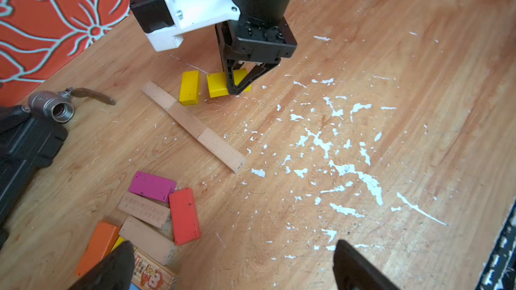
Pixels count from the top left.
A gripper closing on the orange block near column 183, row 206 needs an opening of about 3 centimeters.
